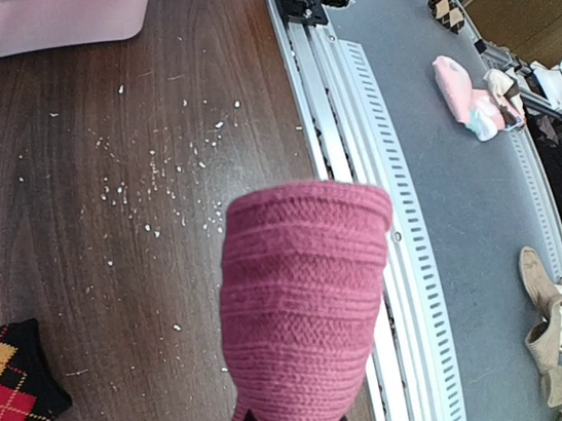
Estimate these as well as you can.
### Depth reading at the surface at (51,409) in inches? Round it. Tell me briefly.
7 inches or so.

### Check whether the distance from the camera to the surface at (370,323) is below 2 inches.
No

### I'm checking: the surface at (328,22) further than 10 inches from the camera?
Yes

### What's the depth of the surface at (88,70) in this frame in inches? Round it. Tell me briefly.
Looks like 11 inches.

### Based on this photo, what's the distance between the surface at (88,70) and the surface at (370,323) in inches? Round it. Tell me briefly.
Around 14 inches.

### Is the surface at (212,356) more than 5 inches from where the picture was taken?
Yes

